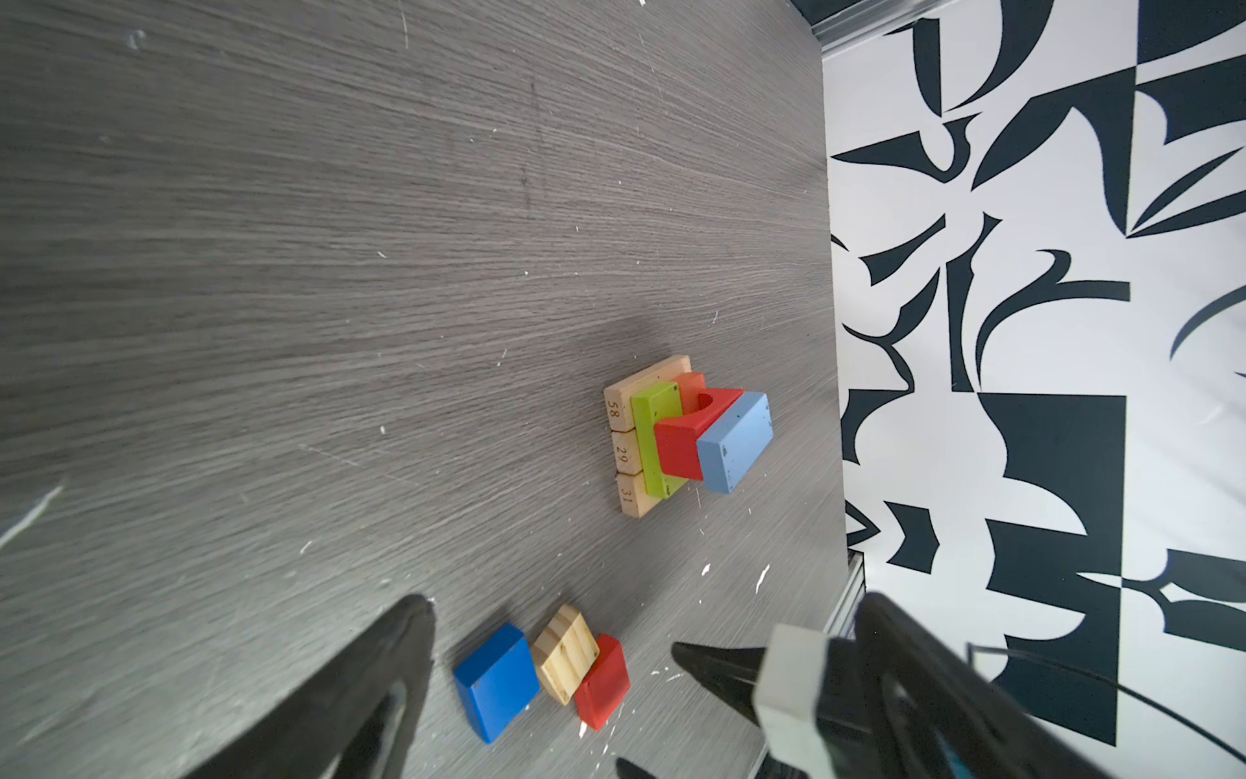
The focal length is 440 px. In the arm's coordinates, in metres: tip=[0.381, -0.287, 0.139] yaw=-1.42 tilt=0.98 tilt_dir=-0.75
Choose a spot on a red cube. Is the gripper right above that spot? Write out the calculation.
Red cube: pixel (603, 688)
Spot straight below the gripper: (399, 526)
Gap right in the picture: about 0.104 m
Gap up in the picture: about -0.099 m
Picture right, in the arm's axes = (cos(yaw), sin(yaw)) = (cos(-1.42), sin(-1.42)) = (0.150, -0.989)
Picture up, in the arm's axes = (-sin(yaw), cos(yaw)) = (0.989, 0.150)
Move = gap right * picture right + gap up * picture up = 0.104 * (0.150, -0.989) + (-0.099) * (0.989, 0.150) = (-0.082, -0.118) m
Goal = tip + move = (0.381, -0.287) + (-0.082, -0.118) = (0.299, -0.405) m
Distance to move = sqrt((-0.082)^2 + (-0.118)^2) = 0.144 m
Lined up (within 0.02 m)? 0.144 >= 0.02, so no
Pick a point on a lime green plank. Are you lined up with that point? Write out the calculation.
Lime green plank: pixel (655, 404)
Spot straight below the gripper: (399, 526)
Gap right in the picture: about 0.126 m
Gap up in the picture: about 0.046 m
Picture right, in the arm's axes = (cos(yaw), sin(yaw)) = (cos(-1.42), sin(-1.42)) = (0.150, -0.989)
Picture up, in the arm's axes = (-sin(yaw), cos(yaw)) = (0.989, 0.150)
Move = gap right * picture right + gap up * picture up = 0.126 * (0.150, -0.989) + 0.046 * (0.989, 0.150) = (0.064, -0.118) m
Goal = tip + move = (0.381, -0.287) + (0.064, -0.118) = (0.445, -0.405) m
Distance to move = sqrt(0.064^2 + (-0.118)^2) = 0.134 m
Lined up (within 0.02 m)? 0.134 >= 0.02, so no
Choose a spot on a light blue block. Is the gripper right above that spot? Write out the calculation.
Light blue block: pixel (737, 436)
Spot straight below the gripper: (399, 526)
Gap right in the picture: about 0.134 m
Gap up in the picture: about 0.029 m
Picture right, in the arm's axes = (cos(yaw), sin(yaw)) = (cos(-1.42), sin(-1.42)) = (0.150, -0.989)
Picture up, in the arm's axes = (-sin(yaw), cos(yaw)) = (0.989, 0.150)
Move = gap right * picture right + gap up * picture up = 0.134 * (0.150, -0.989) + 0.029 * (0.989, 0.150) = (0.049, -0.128) m
Goal = tip + move = (0.381, -0.287) + (0.049, -0.128) = (0.430, -0.415) m
Distance to move = sqrt(0.049^2 + (-0.128)^2) = 0.137 m
Lined up (within 0.02 m)? 0.137 >= 0.02, so no
